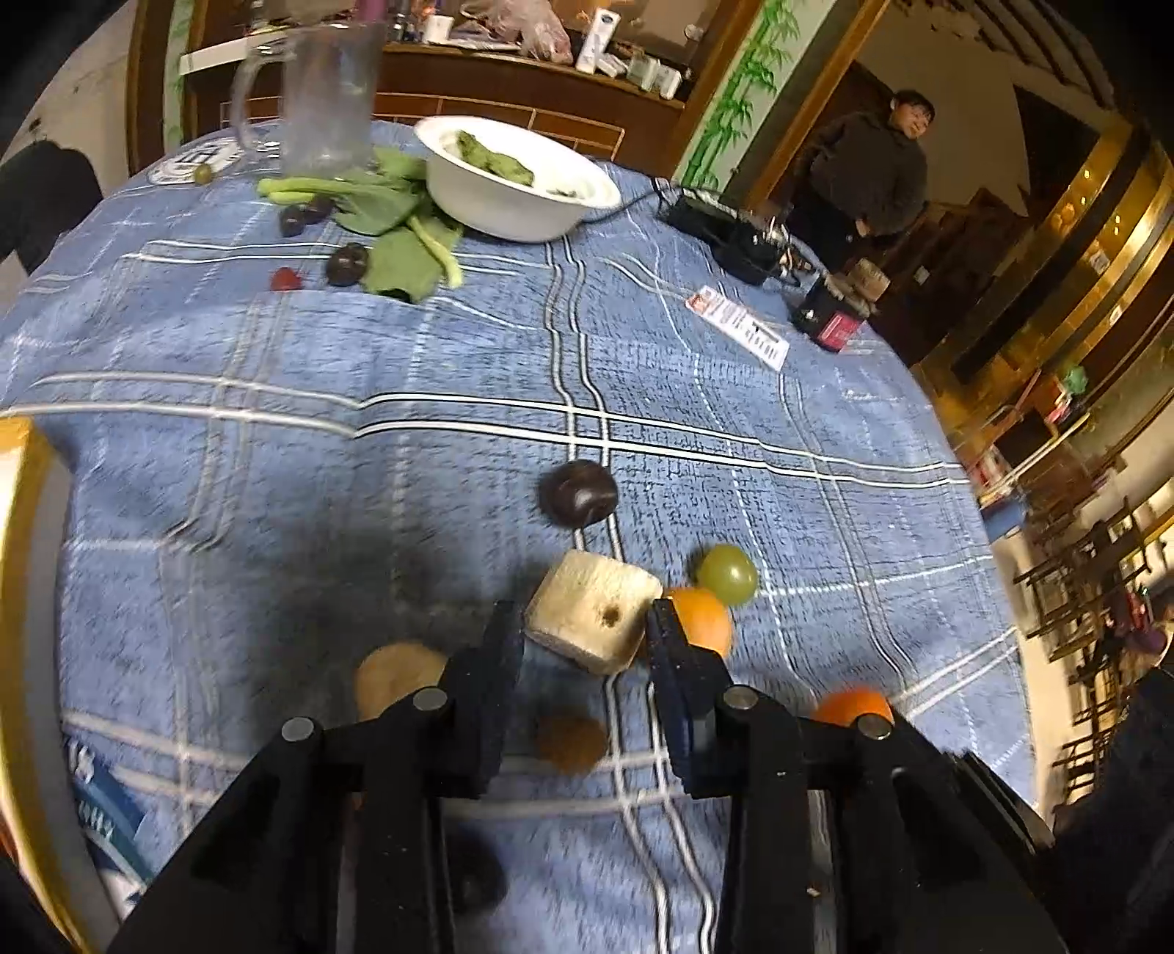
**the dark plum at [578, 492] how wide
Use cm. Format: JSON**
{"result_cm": 3.0}

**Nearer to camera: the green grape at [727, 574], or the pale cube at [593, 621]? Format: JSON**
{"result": "pale cube"}

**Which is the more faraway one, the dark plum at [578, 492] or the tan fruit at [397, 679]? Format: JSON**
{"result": "dark plum"}

